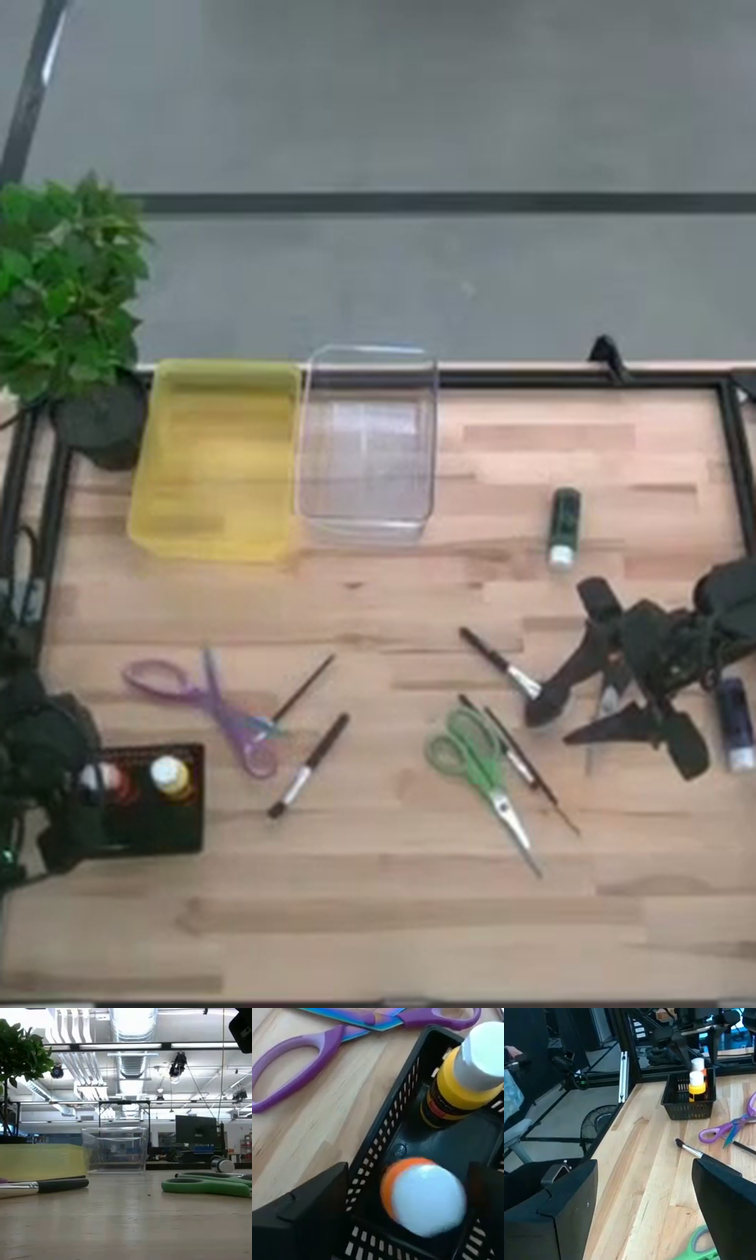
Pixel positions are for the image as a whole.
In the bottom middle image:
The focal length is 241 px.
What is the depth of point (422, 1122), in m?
0.194
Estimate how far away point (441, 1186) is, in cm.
8.8
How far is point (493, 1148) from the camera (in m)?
0.196
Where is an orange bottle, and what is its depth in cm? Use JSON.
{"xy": [422, 1197], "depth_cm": 8.6}
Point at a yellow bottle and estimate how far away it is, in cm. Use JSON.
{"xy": [470, 1075], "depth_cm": 10.5}
